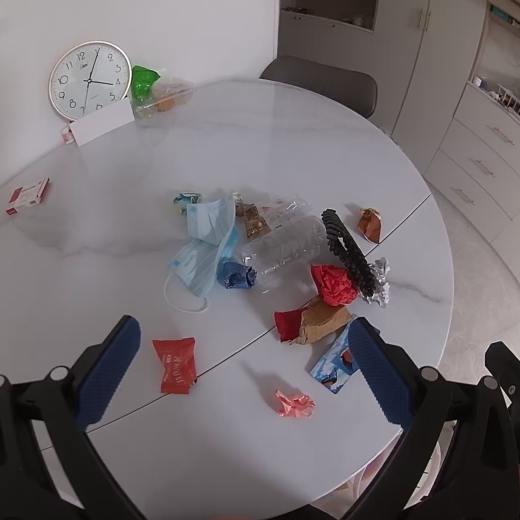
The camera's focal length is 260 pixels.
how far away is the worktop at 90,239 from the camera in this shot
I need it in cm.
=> 41.2 centimeters
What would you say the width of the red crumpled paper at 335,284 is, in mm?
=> 42 millimeters
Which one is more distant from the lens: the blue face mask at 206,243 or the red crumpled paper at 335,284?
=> the blue face mask
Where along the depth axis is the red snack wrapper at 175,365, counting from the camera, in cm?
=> 28.4 centimeters
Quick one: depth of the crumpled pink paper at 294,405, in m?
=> 0.269 meters
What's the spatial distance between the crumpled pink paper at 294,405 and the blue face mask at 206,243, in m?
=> 0.260 meters
